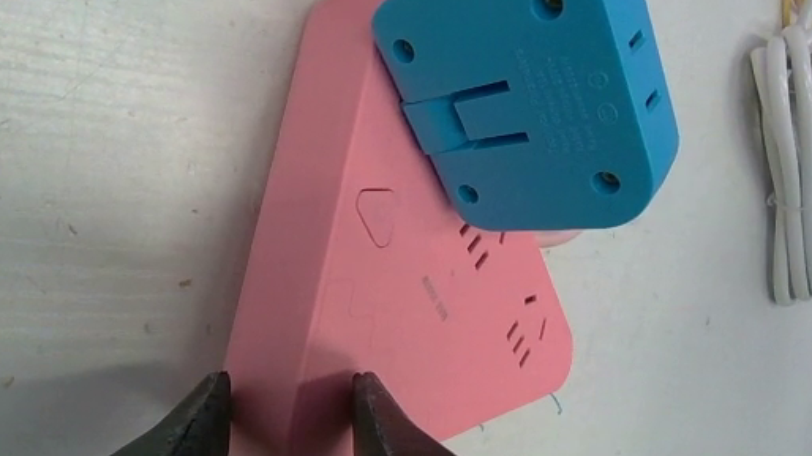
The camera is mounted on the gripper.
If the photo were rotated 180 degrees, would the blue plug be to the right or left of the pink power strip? left
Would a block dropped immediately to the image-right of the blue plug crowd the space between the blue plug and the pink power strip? no
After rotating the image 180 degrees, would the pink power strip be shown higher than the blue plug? yes
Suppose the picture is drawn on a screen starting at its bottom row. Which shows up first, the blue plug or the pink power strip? the pink power strip
